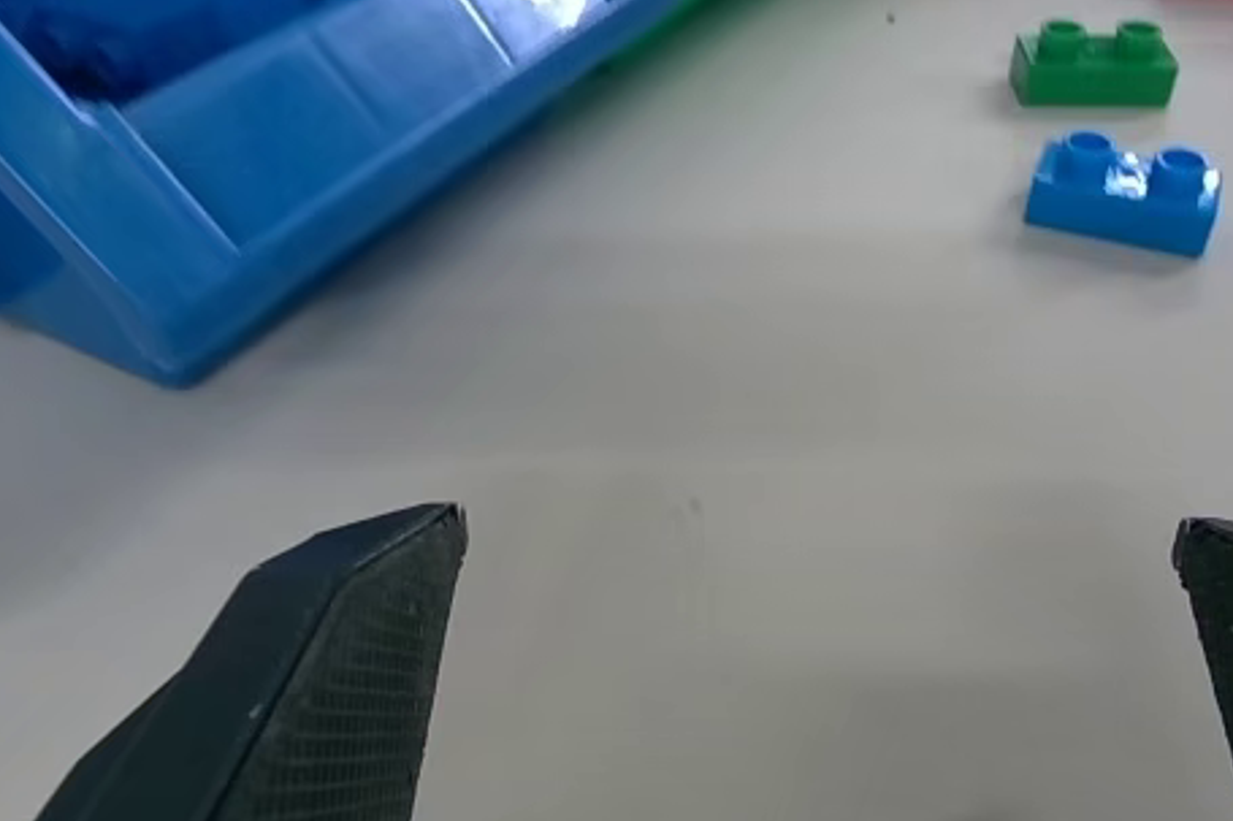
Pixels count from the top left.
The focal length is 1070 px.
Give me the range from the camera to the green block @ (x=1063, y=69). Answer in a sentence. Seen from the camera, the green block @ (x=1063, y=69) lies at a depth of 0.225 metres.
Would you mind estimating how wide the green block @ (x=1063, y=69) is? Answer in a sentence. A grasp on the green block @ (x=1063, y=69) requires a jaw opening of about 0.015 metres.
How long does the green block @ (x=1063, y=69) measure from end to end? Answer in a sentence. The object referred to as the green block @ (x=1063, y=69) is roughly 0.034 metres long.
